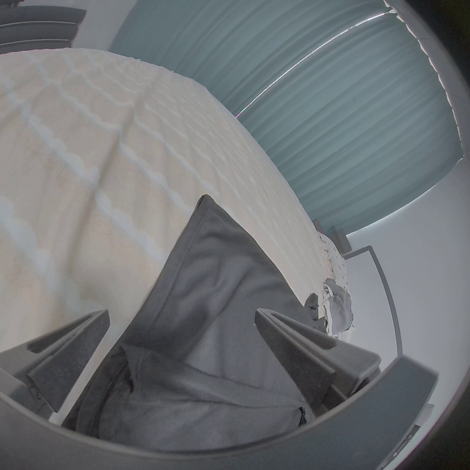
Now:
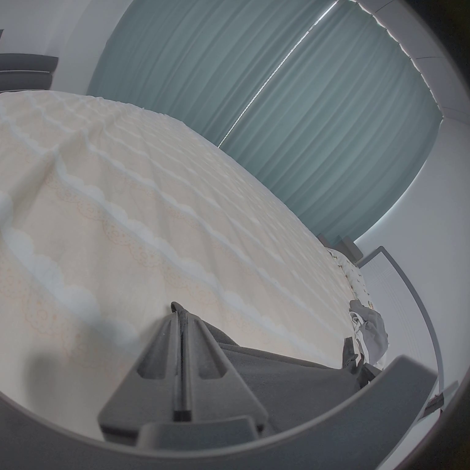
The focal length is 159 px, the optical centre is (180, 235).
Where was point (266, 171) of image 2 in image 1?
[277, 149]
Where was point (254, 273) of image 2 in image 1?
[243, 206]
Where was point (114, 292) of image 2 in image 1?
[173, 182]
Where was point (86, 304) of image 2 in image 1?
[162, 182]
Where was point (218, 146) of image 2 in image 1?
[236, 116]
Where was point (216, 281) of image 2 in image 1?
[219, 197]
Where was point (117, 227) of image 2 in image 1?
[172, 156]
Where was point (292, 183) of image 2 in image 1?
[299, 166]
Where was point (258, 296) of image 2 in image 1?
[243, 218]
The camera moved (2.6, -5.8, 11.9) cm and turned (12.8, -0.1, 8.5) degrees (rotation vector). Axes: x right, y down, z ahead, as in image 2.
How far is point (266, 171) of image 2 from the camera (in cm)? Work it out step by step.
Match in image 1: (277, 149)
Lens distortion: too large to triangulate
Estimated depth ~ 118.6 cm
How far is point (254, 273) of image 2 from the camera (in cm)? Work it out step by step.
Match in image 1: (243, 206)
Lens distortion: too large to triangulate
Estimated depth ~ 19.4 cm
